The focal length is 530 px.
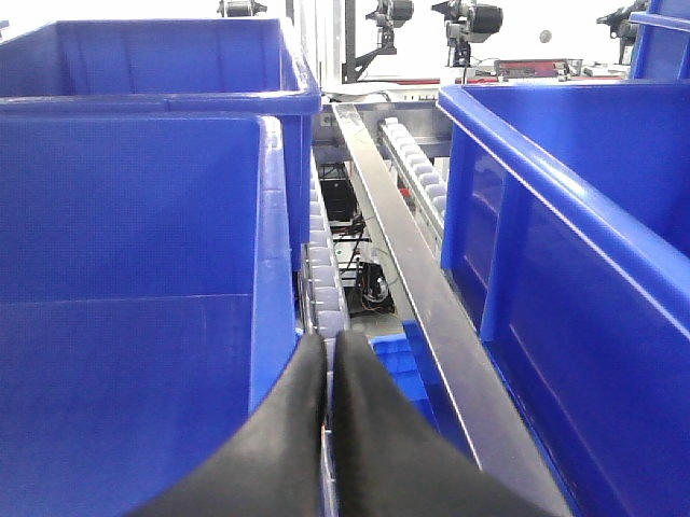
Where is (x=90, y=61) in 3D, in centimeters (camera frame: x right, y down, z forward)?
(-36.1, -25.9, 79.3)

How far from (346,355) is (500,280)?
292 millimetres

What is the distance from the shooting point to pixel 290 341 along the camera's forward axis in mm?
179

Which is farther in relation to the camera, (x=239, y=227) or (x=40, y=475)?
(x=239, y=227)

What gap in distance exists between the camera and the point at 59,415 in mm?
350

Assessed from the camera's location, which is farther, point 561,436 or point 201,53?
point 201,53

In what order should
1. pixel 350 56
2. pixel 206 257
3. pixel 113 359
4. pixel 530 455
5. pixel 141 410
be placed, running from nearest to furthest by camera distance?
pixel 530 455 < pixel 141 410 < pixel 113 359 < pixel 206 257 < pixel 350 56

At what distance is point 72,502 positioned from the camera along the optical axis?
0.293 meters

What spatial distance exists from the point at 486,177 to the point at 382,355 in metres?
0.629

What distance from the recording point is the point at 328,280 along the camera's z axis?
51.4 centimetres

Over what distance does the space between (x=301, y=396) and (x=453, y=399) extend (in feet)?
0.815

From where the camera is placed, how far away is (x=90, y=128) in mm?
380

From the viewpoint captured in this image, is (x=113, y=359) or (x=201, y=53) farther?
(x=201, y=53)

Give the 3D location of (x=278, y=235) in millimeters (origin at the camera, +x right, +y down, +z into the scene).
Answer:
(-25, 0, 246)

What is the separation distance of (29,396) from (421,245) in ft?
1.078

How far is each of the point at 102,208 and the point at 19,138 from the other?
73 millimetres

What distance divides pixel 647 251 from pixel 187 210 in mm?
319

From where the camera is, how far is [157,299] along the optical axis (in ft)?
1.490

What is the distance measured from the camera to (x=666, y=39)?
85.5 cm

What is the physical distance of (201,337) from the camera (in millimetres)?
415

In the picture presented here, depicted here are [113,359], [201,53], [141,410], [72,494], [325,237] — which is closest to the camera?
[72,494]

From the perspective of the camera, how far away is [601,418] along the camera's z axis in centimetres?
26.9

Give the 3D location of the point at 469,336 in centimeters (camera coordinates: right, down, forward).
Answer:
(9.3, 6.9, 36.3)
